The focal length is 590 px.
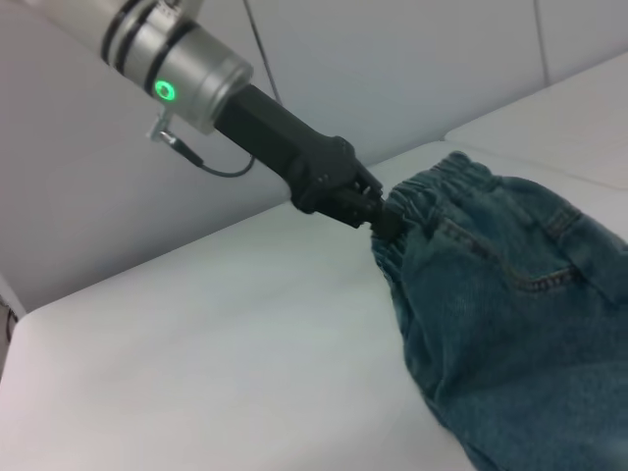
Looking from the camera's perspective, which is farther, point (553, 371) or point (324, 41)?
point (324, 41)

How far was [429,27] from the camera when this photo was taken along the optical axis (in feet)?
2.628

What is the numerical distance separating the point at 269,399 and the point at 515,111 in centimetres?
60.6

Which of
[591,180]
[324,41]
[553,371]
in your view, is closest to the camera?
[553,371]

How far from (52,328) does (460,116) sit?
612 mm

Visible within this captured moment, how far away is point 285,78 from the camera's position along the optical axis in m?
0.757

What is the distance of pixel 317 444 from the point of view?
375mm

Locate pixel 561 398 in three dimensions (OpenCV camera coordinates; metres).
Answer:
(0.138, 0.092, 0.342)

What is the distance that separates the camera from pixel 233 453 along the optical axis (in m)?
0.393

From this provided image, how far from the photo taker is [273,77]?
0.754m

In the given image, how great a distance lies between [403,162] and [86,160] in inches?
16.01

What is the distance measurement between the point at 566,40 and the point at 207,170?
558mm

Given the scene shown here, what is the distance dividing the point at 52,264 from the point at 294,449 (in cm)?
51.8

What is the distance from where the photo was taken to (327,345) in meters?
0.471

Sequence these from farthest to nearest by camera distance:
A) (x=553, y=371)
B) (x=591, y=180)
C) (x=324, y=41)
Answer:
(x=324, y=41), (x=591, y=180), (x=553, y=371)

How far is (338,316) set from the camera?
50.6 centimetres

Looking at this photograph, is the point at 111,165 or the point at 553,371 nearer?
the point at 553,371

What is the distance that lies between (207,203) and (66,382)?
31.2 centimetres

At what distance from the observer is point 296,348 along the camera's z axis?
48.0cm

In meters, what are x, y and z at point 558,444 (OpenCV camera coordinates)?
(0.125, 0.109, 0.315)

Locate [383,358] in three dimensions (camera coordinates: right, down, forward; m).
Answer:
(0.046, 0.088, 0.433)

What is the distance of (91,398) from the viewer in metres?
0.512

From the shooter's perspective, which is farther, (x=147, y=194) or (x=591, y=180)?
(x=147, y=194)
